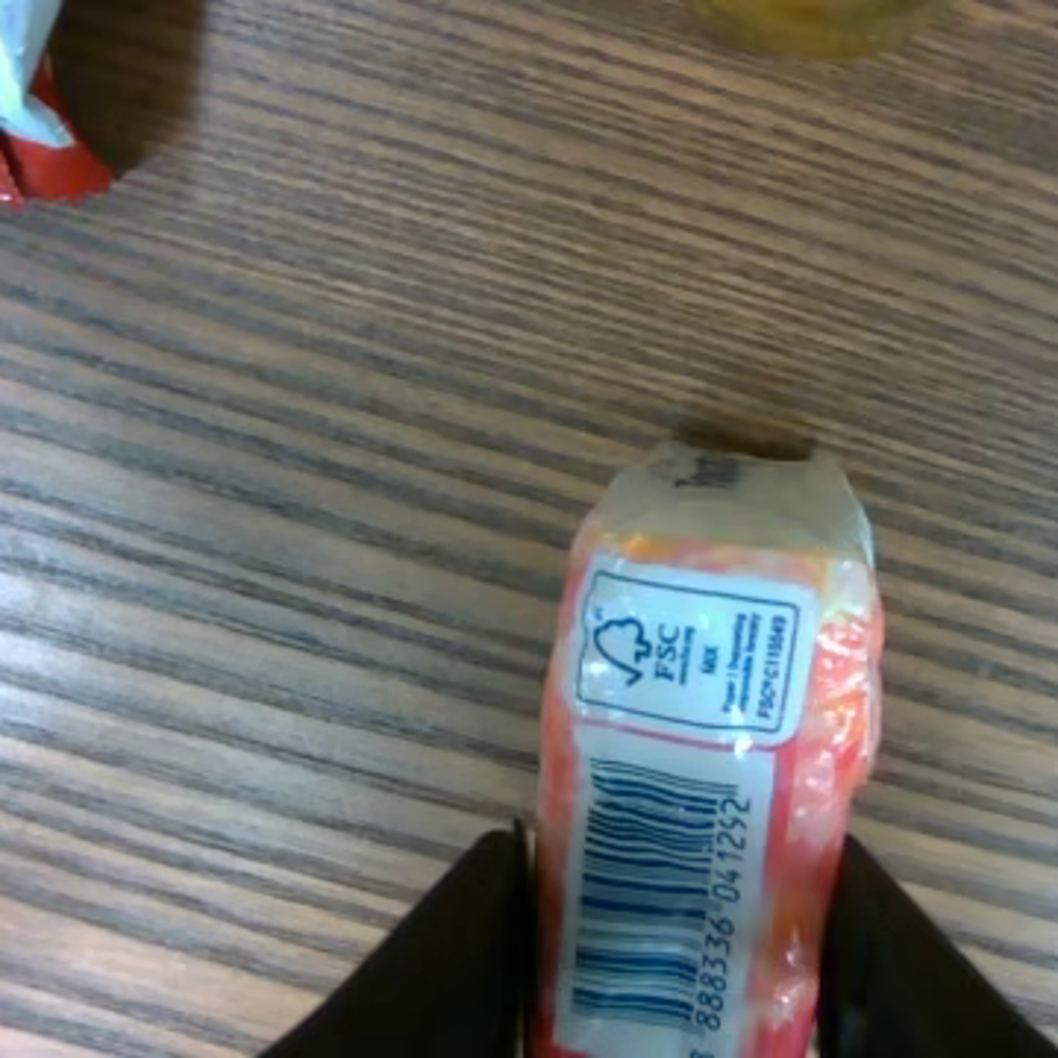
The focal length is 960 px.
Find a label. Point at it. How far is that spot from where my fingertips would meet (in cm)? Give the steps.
Where the fingertips would meet: at (667, 877), depth ≈ 9.5 cm
Label: at (695, 650), depth ≈ 7.7 cm
Forward = object depth - fingertip depth = 7.7 - 9.5 = -1.8 cm
Right of the fingertips ≈ 0.2 cm
Down from the fingertips ≈ -2.5 cm
Distance = sqrt(forward^2 + right^2 + down^2) = sqrt((-1.8)^2 + 0.2^2 + (-2.5)^2) = 3.1 cm
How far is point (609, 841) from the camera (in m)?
0.079
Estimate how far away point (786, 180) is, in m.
0.117
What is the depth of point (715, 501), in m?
0.090
